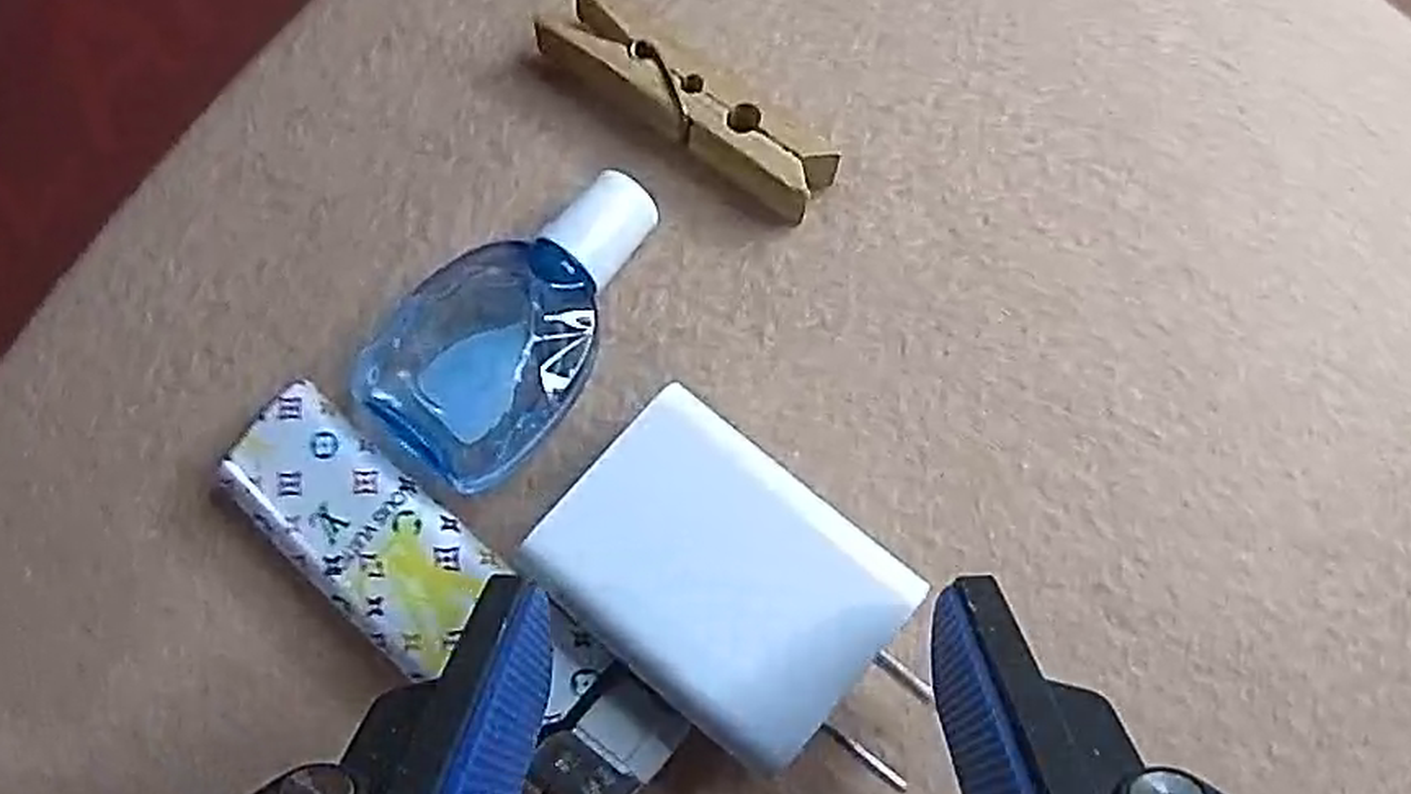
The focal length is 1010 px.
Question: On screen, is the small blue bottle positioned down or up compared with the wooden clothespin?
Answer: down

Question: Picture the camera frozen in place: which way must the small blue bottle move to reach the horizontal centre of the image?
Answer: right

